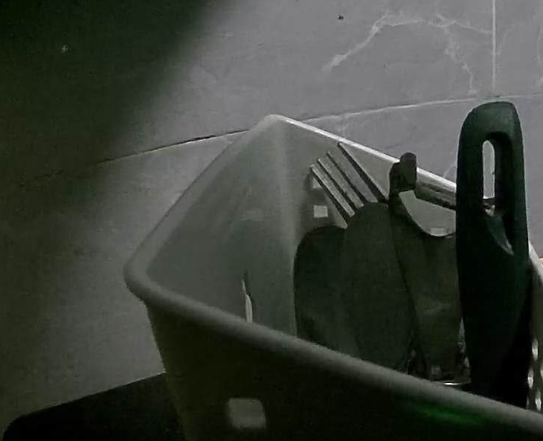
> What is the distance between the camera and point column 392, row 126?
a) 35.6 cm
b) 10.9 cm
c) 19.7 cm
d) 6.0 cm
a) 35.6 cm
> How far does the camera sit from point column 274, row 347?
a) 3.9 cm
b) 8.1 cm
b) 8.1 cm
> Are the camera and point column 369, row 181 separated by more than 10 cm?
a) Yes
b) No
a) Yes
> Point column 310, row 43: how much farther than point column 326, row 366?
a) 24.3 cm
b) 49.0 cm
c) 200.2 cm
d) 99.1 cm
a) 24.3 cm
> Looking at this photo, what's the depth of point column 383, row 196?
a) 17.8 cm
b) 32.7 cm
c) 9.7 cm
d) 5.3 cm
a) 17.8 cm
